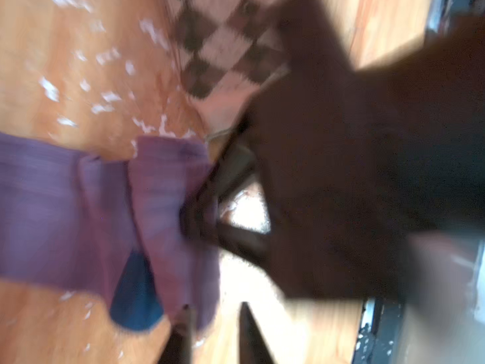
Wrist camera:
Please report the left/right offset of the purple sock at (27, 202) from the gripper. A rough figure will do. 11 centimeters left
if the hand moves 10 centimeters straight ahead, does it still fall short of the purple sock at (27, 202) no
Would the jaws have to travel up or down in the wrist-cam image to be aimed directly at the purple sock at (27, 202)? up
